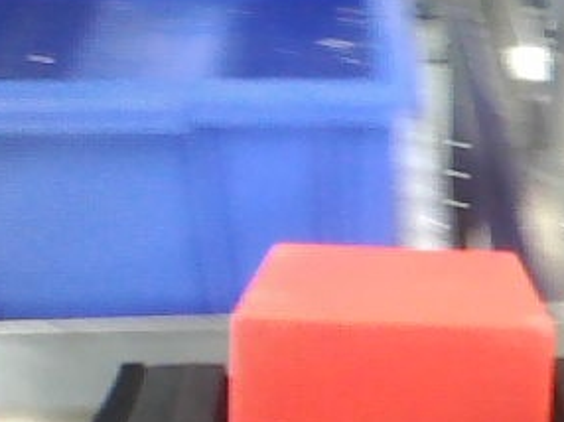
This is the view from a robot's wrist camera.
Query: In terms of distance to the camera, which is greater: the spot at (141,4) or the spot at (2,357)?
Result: the spot at (141,4)
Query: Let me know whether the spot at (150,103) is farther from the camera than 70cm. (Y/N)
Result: N
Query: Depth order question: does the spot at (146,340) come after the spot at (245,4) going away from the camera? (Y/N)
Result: N
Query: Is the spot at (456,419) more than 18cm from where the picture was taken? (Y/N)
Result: N
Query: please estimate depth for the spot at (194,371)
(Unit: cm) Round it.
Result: 11cm
